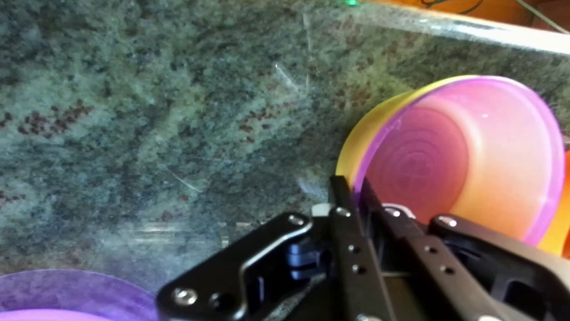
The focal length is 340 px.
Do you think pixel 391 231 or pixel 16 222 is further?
pixel 16 222

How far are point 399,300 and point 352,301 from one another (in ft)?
0.063

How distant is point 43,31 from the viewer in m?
0.158

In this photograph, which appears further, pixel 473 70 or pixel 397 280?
pixel 473 70

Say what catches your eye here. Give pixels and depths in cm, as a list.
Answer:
- purple bowl (418, 162): 20.8 cm

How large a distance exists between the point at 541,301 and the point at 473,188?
0.128 metres

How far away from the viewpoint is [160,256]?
20.2 centimetres

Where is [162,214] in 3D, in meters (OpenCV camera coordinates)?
(-0.071, 0.032, 0.195)

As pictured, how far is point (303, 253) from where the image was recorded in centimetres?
12.0

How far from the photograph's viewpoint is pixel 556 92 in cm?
23.6

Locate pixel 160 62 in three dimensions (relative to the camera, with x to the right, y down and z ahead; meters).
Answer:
(-0.064, -0.050, 0.173)

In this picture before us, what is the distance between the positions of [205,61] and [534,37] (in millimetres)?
212

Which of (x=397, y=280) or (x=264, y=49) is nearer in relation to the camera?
(x=397, y=280)

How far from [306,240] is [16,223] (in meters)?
0.161

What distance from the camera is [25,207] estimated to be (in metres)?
0.177

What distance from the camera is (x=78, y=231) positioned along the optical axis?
0.186 metres

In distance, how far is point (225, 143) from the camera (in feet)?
0.630

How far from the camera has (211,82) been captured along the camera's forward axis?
181 mm
